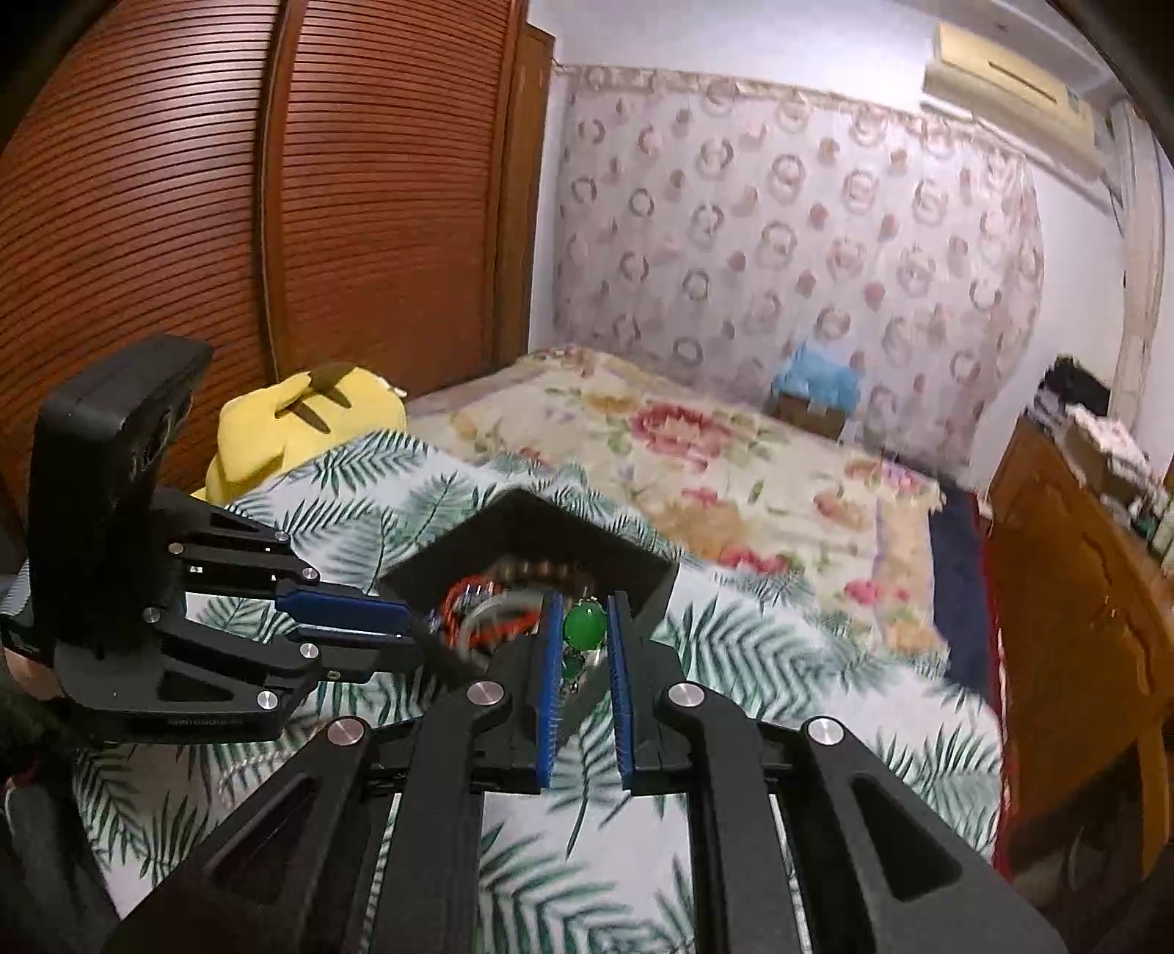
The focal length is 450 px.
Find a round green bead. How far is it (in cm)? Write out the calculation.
Location: (585, 627)
Edges: (584, 601), (584, 652)
Size in the image = 652 - 601 = 51 px
Real size ≈ 1.5 cm
Distance from the camera = focal length * real size / size in the image = 450 * 1.5 / 51 = 13.2 cm
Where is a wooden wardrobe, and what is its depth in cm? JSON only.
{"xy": [271, 180], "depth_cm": 55.2}
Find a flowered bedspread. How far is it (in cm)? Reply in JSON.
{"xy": [772, 501], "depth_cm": 94.3}
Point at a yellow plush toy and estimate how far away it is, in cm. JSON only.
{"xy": [271, 428], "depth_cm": 58.0}
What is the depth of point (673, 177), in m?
1.629
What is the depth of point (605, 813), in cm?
18.7
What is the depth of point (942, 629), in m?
0.628
